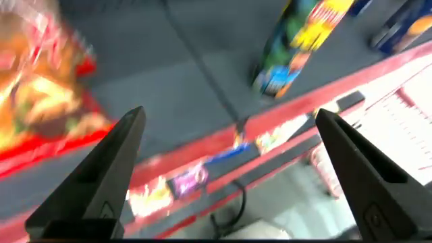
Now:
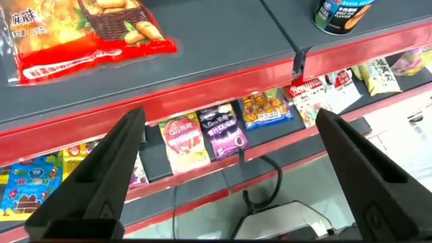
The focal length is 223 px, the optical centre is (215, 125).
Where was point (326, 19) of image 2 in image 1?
[260, 89]
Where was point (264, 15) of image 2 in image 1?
[207, 86]
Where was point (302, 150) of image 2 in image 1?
[262, 168]
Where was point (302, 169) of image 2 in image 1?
[264, 184]
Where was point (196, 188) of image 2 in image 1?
[163, 219]
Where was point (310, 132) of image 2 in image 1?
[266, 158]
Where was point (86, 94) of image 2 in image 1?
[29, 196]
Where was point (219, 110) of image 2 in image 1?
hidden
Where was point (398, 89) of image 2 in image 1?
[337, 110]
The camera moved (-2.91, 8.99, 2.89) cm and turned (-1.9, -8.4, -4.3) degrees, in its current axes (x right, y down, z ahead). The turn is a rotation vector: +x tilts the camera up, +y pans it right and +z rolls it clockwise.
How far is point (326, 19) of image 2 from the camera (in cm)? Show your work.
Same point in image 1: (260, 89)
Lens distortion: small
Without the rotation = (260, 89) rotated by (1.9, 8.4, 4.3) degrees = (299, 85)
Parallax in y = 85 - 19 = 66 px
Pixels from centre = 85 - 125 = -40 px
Depth = (focal length * move down - pixels from centre * move ahead) / parallax = (223 * 8.99 - (-40) * 2.89) / 66 = (2004.77 - (-115.6)) / 66 = 2120.37 / 66 = 32.1 cm
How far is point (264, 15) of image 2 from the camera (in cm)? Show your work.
Same point in image 1: (207, 86)
Lens distortion: small
Without the rotation = (207, 86) rotated by (1.9, 8.4, 4.3) degrees = (243, 79)
Parallax in y = 79 - 15 = 64 px
Pixels from centre = 79 - 125 = -46 px
Depth = (focal length * move down - pixels from centre * move ahead) / parallax = (223 * 8.99 - (-46) * 2.89) / 64 = (2004.77 - (-132.94)) / 64 = 2137.71 / 64 = 33.4 cm
